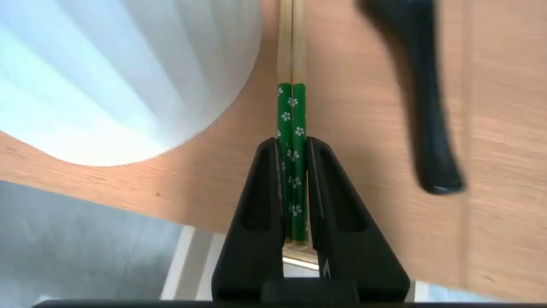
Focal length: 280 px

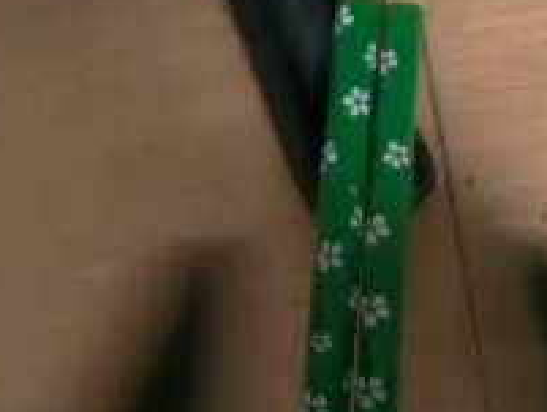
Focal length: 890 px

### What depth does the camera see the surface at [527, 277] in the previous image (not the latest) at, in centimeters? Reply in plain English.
I'd estimate 14.7 cm.

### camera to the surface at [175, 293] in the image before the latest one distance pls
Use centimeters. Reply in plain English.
Approximately 38.9 cm.

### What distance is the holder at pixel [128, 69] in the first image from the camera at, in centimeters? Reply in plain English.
The depth is 10.1 cm.

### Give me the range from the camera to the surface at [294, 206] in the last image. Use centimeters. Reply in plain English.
Approximately 15.5 cm.

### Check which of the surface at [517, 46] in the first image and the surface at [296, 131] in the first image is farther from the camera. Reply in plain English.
It's the surface at [517, 46] in the first image.

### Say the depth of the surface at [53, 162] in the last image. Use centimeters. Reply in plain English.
Its depth is about 16.0 cm.

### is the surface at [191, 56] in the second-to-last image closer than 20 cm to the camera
Yes

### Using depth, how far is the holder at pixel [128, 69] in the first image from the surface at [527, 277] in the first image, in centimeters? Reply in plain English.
~21.3 cm

